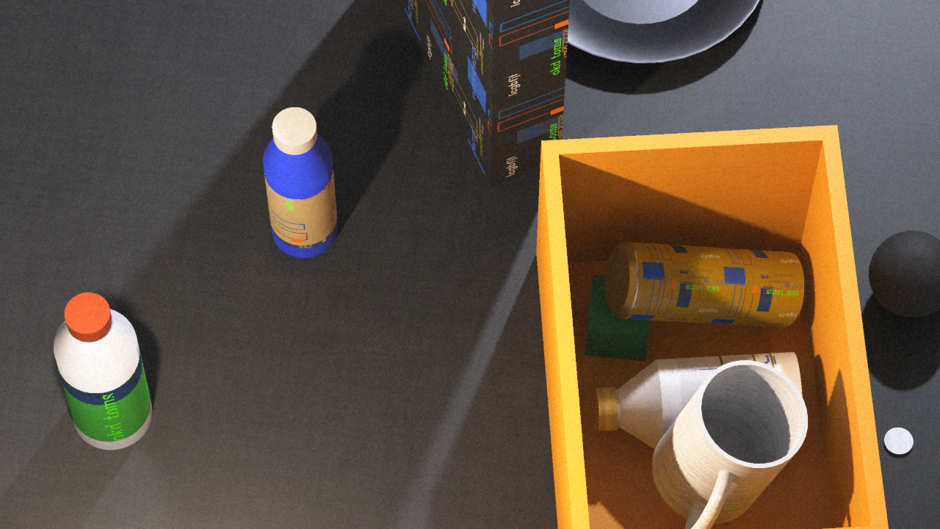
Calculate the distance from pixel (553, 9) to the coin @ (898, 441). [m]
Answer: 0.40 m
Compute the norm of the vector from pixel (842, 493) to the can @ (705, 285). [m]
Answer: 0.17 m
Is the mug @ (742, 427) nearer than 5 m to the camera or not?
Answer: Yes
From this vantage point, how far off is pixel (465, 9), in m?
Answer: 2.17 m
